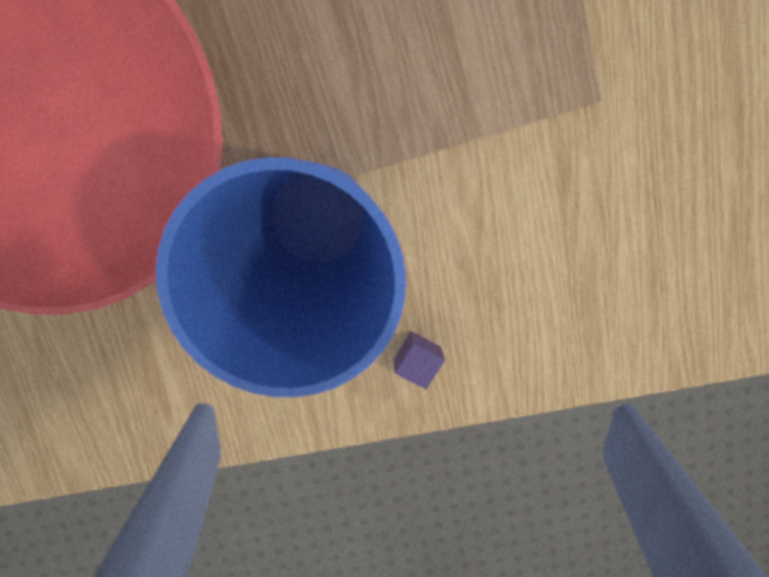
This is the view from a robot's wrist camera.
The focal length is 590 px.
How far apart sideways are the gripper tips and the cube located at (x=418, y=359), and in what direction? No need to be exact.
Right 13 millimetres
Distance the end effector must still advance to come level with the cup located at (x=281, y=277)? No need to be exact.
About 136 millimetres
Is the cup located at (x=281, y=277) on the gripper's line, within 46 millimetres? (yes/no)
No
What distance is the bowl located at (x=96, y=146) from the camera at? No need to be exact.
About 255 millimetres
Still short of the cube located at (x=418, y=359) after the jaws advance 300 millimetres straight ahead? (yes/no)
No
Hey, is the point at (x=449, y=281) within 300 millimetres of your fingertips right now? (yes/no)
Yes
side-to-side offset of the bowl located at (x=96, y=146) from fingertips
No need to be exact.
Left 126 millimetres
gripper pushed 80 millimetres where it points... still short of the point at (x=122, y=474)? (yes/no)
Yes
